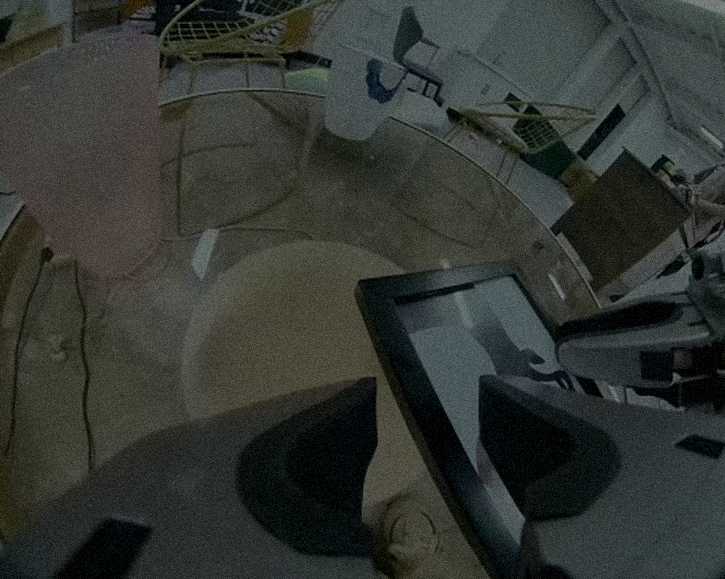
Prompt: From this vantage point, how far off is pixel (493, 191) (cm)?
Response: 34 centimeters

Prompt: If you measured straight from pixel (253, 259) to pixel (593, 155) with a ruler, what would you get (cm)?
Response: 553 centimeters

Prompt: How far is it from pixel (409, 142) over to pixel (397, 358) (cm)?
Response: 37 centimeters

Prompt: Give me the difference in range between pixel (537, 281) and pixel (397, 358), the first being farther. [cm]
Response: 19 centimeters

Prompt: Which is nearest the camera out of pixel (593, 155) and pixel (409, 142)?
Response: Pixel (409, 142)

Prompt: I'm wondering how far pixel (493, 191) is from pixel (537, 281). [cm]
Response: 17 centimeters

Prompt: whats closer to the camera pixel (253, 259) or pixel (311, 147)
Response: Pixel (311, 147)

